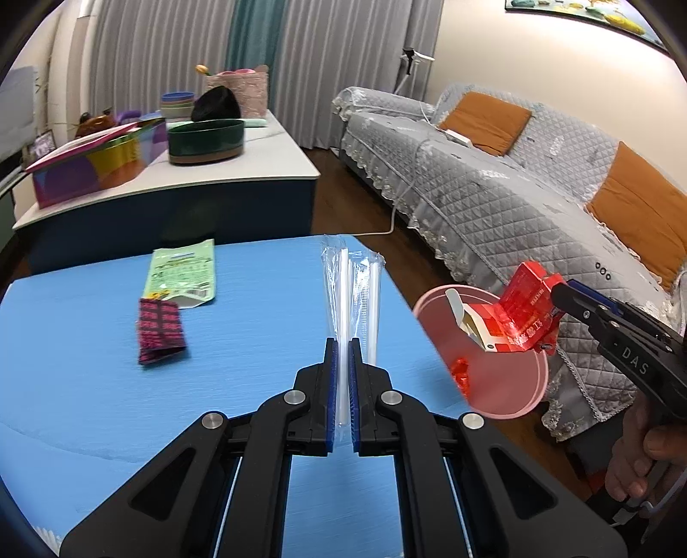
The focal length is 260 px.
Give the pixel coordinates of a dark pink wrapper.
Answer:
(160, 331)

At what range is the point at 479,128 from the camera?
112.2cm

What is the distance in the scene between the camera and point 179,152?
1.054ft

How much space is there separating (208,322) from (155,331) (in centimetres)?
6.1

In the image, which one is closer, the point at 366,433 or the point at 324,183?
the point at 366,433

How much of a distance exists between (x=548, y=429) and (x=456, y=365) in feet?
1.318

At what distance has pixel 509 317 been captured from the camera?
0.196 metres

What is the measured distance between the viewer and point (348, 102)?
1.410 meters

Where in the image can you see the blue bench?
(86, 386)

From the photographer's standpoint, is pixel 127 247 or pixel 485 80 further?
pixel 485 80

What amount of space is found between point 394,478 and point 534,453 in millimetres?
576

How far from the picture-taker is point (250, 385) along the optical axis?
0.696 feet

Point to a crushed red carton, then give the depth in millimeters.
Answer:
(511, 313), 194 millimeters

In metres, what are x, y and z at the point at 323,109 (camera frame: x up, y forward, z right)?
(1.379, 1.816, -0.168)

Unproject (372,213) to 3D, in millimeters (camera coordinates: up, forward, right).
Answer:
(315, 1226, 136)

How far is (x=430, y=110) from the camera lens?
155.5cm

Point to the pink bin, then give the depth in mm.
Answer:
(494, 378), 422 mm

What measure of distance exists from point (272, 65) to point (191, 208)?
1.907 metres

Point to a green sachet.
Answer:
(183, 275)

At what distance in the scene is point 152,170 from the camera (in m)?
0.321

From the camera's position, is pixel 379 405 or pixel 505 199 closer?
pixel 379 405

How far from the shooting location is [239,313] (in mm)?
271
